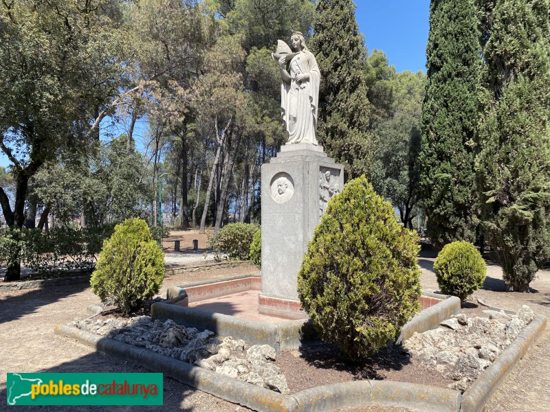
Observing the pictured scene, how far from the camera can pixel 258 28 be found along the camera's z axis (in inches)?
917

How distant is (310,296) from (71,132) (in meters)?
10.1

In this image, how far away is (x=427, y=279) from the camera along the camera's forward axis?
1226 centimetres

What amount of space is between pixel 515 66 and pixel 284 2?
1643 cm

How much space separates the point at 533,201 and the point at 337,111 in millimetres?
9467

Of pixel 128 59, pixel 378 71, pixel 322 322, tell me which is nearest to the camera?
pixel 322 322

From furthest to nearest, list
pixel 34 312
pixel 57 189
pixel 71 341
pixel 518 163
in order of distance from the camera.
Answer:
pixel 57 189 → pixel 518 163 → pixel 34 312 → pixel 71 341

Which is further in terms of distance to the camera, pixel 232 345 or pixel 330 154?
pixel 330 154

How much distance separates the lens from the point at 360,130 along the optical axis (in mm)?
17516

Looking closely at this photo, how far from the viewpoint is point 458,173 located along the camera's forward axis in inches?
607

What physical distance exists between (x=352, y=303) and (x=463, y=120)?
14.3 metres

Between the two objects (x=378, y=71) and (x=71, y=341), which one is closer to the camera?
(x=71, y=341)

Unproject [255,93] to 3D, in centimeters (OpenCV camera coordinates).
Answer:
(-129, -737, 2472)

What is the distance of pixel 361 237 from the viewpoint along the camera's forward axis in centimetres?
383

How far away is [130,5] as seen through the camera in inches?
838

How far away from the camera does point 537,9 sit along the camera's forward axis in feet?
33.6

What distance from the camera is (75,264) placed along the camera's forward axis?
1216 cm

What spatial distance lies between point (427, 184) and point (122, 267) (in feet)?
45.4

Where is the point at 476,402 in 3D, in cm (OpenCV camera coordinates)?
(178, 173, 332)

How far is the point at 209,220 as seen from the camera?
44000mm

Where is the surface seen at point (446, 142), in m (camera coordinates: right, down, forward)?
(7.09, -2.63, 15.58)

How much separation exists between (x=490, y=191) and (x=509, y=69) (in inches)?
137

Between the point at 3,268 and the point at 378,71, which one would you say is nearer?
the point at 3,268
